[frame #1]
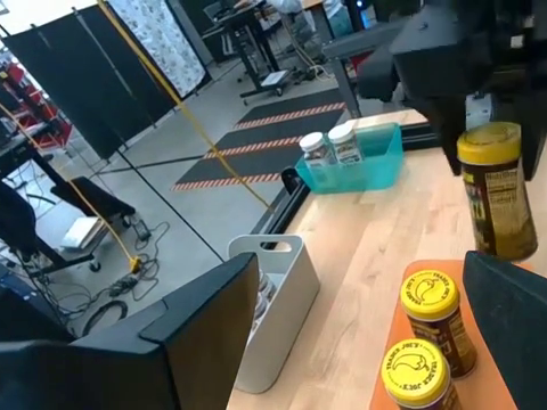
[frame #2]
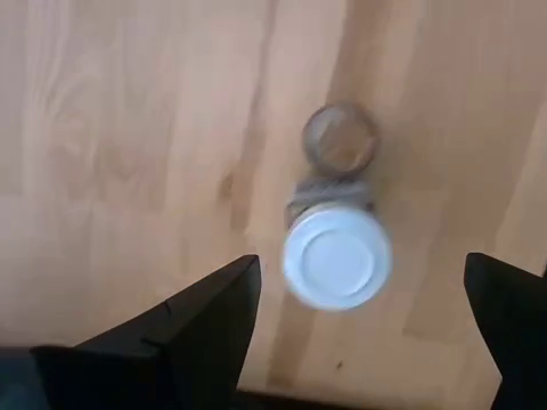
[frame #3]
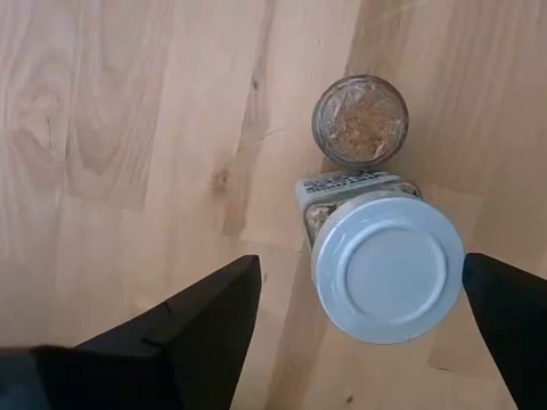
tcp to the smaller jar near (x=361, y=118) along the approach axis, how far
Still 5.2 cm.
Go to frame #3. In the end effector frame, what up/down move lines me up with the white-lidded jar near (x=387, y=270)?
I'd say 0.4 cm up.
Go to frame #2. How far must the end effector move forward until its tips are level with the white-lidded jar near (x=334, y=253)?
Approximately 3.7 cm.
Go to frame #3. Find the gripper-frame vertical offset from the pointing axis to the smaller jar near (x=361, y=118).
About 3.9 cm up.
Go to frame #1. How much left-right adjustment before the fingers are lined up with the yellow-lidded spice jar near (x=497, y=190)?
Roughly 11.7 cm to the right.
